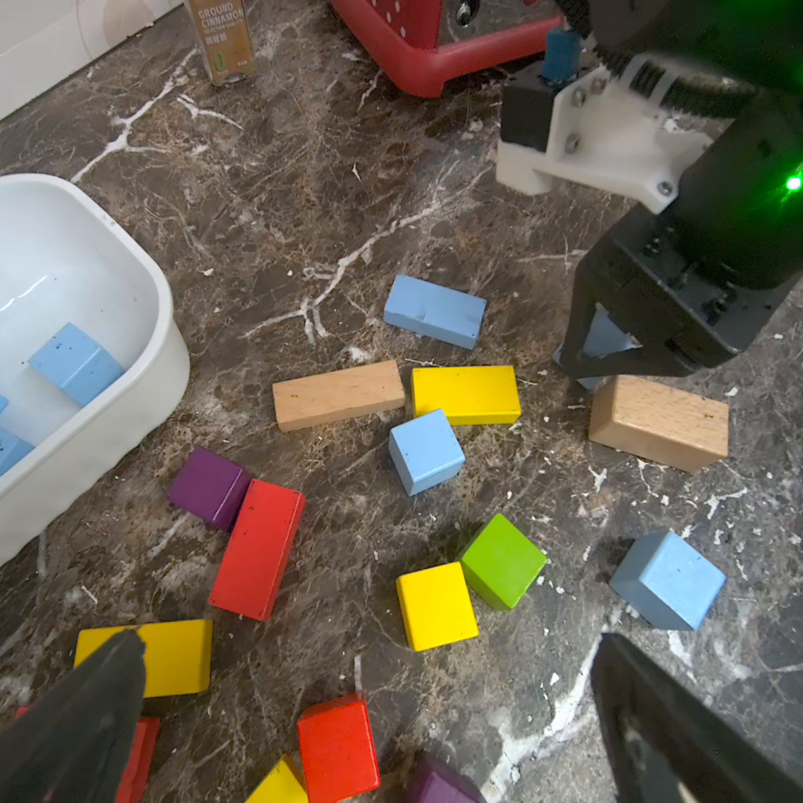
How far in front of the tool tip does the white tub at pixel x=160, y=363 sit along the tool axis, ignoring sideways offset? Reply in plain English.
Projected onto the approach axis, the distance from the fingertips to the white tub at pixel x=160, y=363 comes to 14.5 cm.
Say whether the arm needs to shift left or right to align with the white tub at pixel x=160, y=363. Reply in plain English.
To reach the white tub at pixel x=160, y=363, the hand has to go left.
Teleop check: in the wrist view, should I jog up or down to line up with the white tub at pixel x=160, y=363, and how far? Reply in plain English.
The up/down move of the end effector in its own frame that lines it up with the white tub at pixel x=160, y=363 is 0.2 cm up.
